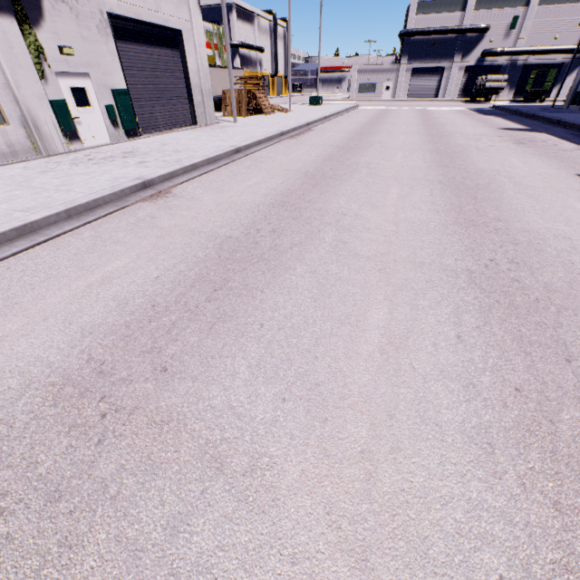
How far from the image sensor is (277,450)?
2.07 metres

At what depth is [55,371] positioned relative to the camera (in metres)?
2.67

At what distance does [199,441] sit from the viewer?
2.12 meters

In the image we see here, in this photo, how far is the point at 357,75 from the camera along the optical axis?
51188 millimetres

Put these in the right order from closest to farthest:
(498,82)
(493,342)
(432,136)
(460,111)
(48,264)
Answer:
(493,342) < (48,264) < (432,136) < (460,111) < (498,82)

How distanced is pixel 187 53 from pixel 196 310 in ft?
63.7

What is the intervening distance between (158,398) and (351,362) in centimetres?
172

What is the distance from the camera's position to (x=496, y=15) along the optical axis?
4225 centimetres

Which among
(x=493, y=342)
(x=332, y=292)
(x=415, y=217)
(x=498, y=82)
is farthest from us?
(x=498, y=82)

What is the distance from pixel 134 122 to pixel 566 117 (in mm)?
27322

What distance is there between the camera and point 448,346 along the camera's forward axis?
2.88m

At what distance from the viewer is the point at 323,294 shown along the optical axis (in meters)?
3.61

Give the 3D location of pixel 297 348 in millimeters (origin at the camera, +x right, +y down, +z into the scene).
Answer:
(76, 580, 2877)

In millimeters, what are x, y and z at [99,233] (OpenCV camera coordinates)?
(-3443, -1022, 5234)

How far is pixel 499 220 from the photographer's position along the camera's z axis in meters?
5.54

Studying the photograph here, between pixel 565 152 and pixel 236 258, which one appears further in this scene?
pixel 565 152

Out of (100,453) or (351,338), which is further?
(351,338)

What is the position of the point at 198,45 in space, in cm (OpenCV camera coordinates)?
(-529, -1420, 1686)

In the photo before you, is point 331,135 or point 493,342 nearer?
point 493,342

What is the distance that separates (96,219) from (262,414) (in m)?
5.52

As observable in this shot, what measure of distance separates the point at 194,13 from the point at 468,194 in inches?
733

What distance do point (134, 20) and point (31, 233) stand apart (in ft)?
45.6

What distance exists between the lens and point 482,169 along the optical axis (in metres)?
8.97
